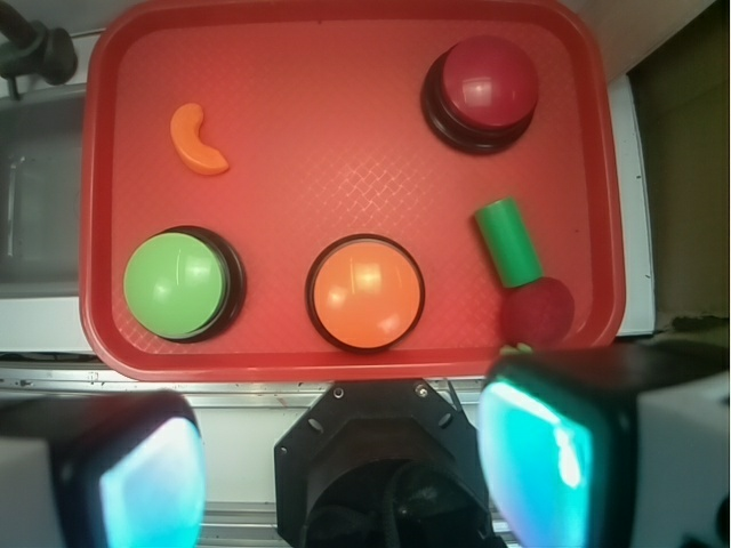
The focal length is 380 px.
the green button at (181, 284) depth (from camera) (cm): 27.1
the orange crescent slice depth (from camera) (cm): 29.8
the red ball depth (from camera) (cm): 27.2
the orange-domed button at (366, 291) depth (from camera) (cm): 26.6
the red-domed button at (484, 86) depth (from camera) (cm): 27.3
the orange-domed button at (366, 291) aperture needed (cm): 8.6
